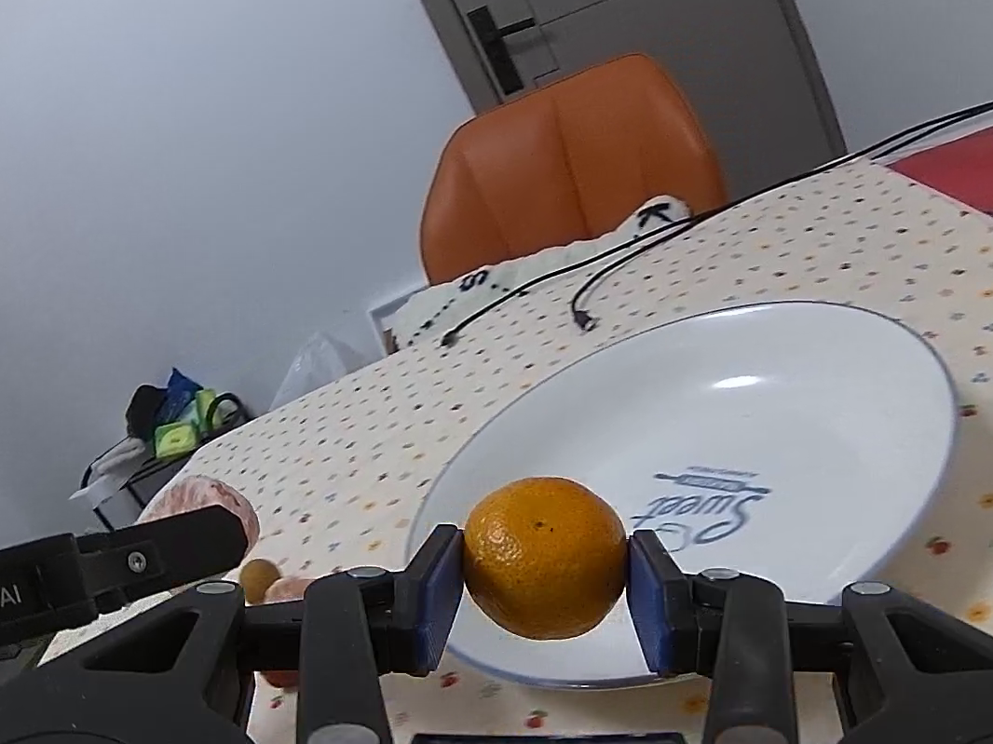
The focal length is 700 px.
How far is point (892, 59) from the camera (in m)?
1.20
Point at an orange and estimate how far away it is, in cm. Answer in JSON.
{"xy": [547, 548], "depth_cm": 12.6}
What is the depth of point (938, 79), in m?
1.07
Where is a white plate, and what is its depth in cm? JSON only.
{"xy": [780, 439], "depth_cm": 26.7}
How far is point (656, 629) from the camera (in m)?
0.10
